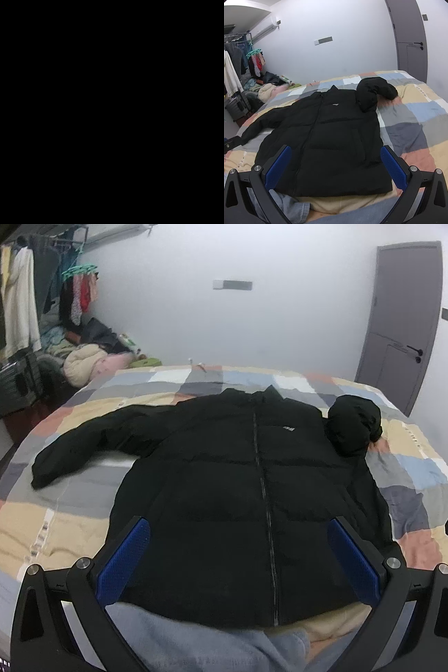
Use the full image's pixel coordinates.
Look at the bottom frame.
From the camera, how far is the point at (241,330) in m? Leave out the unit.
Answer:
1.77
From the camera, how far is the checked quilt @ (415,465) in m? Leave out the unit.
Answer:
0.52
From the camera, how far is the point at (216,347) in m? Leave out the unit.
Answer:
1.89
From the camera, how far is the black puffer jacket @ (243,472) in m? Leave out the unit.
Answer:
0.45
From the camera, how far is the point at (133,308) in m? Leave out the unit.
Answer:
1.59
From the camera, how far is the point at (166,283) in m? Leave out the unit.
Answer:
1.47
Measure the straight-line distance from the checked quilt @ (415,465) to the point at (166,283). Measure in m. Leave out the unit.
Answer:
2.21
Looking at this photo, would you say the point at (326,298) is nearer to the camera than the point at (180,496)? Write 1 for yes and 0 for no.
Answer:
0
